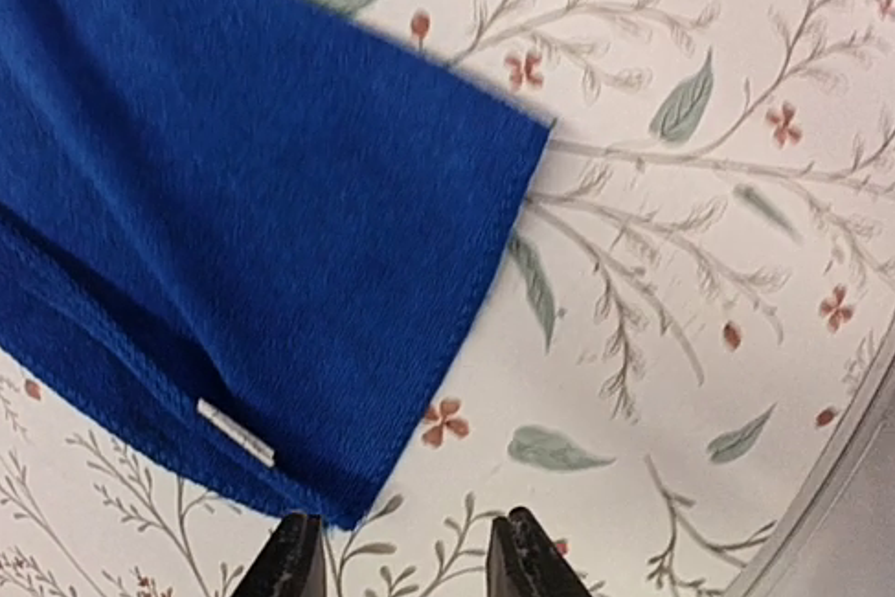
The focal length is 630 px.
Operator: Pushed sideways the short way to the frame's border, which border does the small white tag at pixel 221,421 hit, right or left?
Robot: left
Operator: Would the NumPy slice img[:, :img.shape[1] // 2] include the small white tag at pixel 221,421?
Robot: yes
